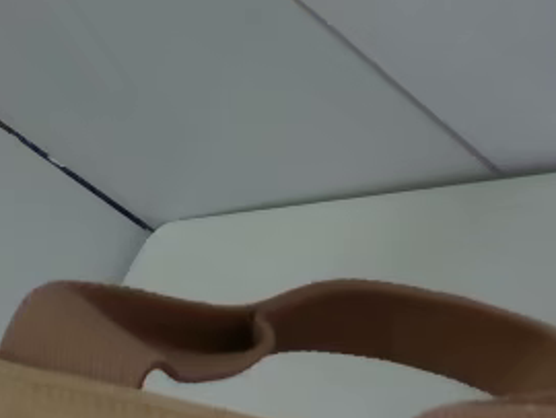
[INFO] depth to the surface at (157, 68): 75.3 centimeters
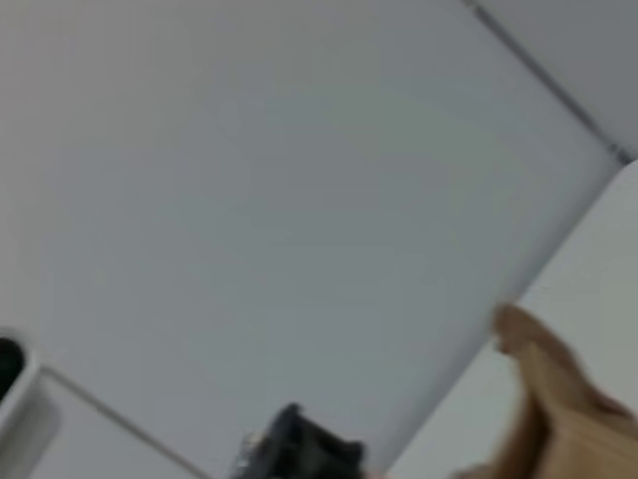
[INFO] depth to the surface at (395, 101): 82.0 centimeters
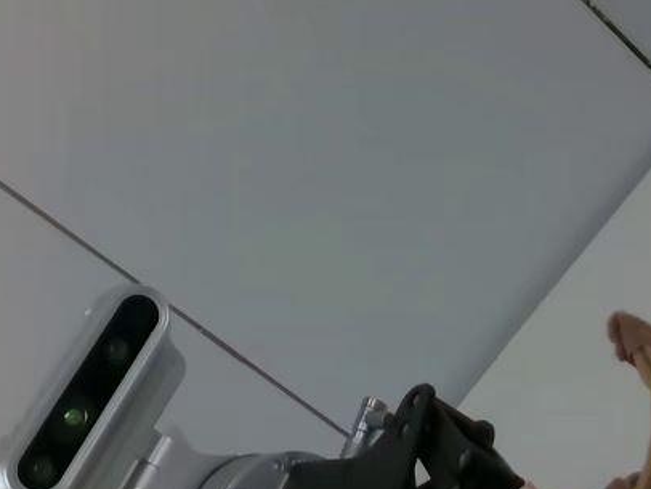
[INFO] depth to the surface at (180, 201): 75.6 centimeters
